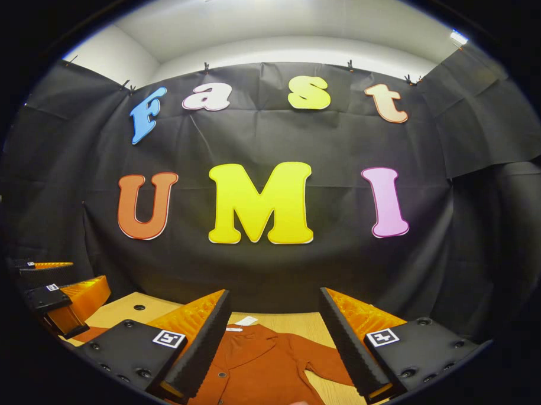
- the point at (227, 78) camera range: 70.8 cm
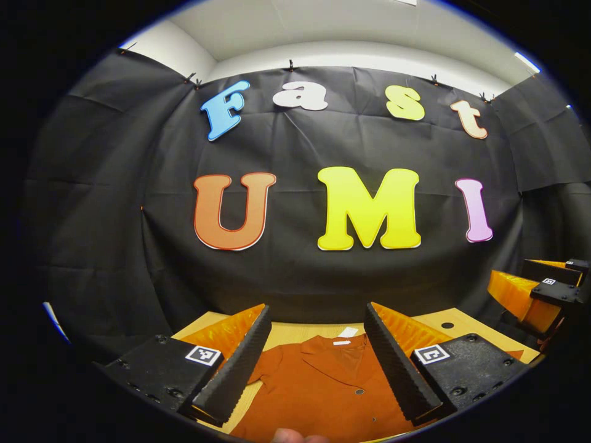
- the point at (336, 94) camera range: 66.8 cm
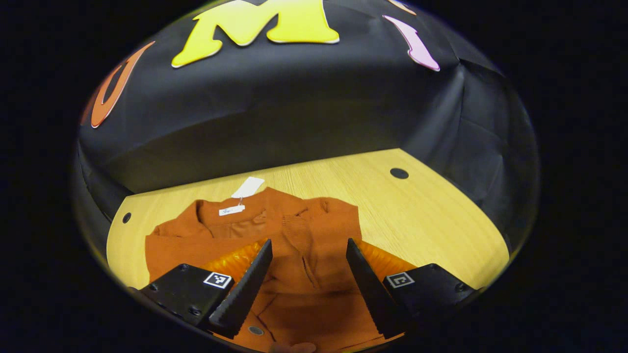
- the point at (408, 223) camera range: 23.2 cm
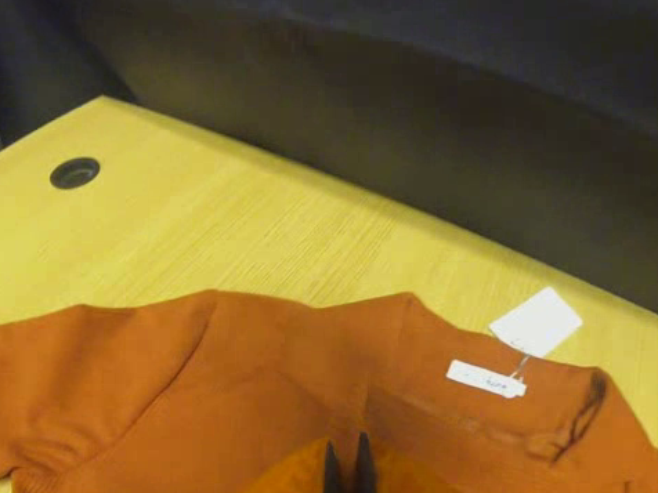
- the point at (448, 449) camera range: 23.5 cm
